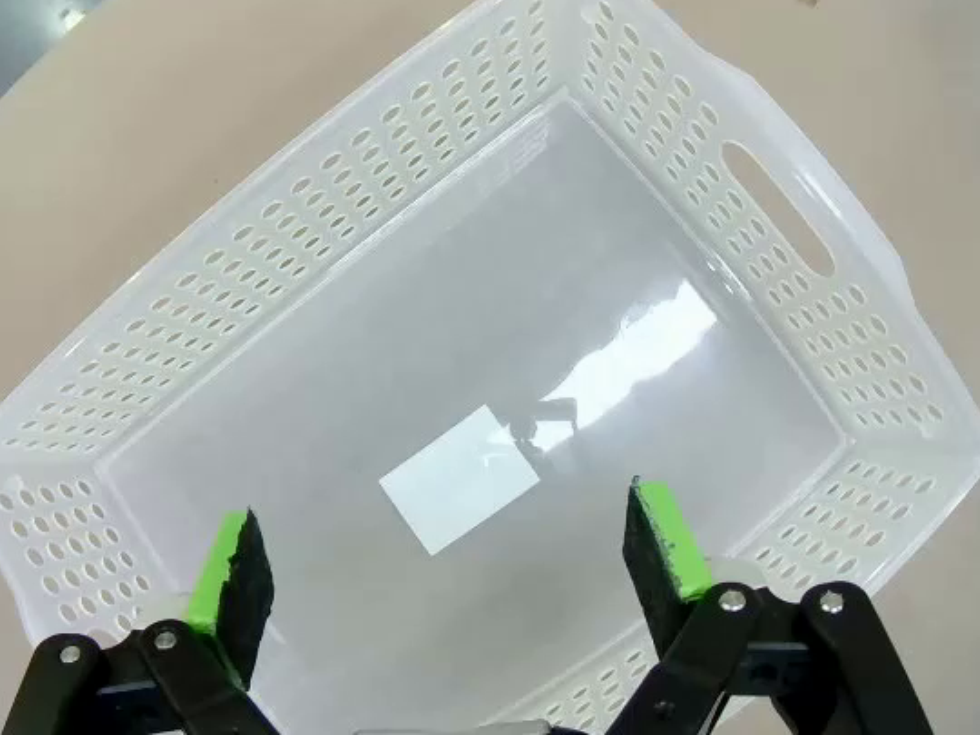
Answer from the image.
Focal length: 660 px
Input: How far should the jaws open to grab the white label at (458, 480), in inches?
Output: 1.4 inches.
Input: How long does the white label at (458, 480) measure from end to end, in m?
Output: 0.052 metres.
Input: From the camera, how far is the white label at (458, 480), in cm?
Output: 24.6 centimetres.
